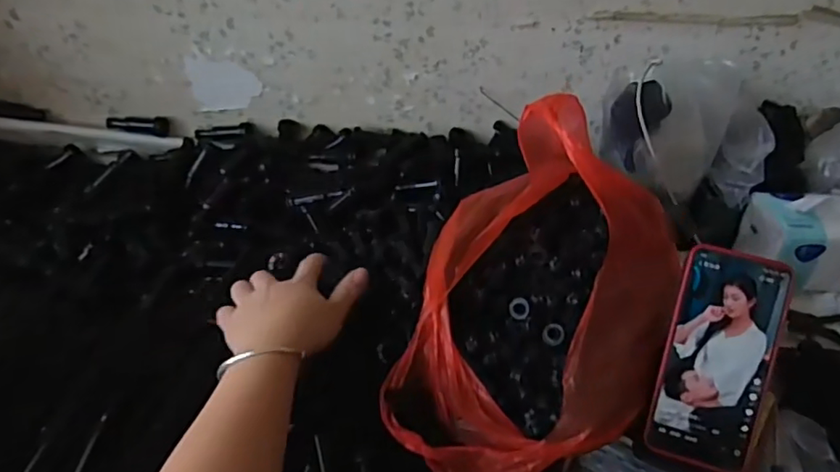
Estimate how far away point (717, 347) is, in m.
0.431
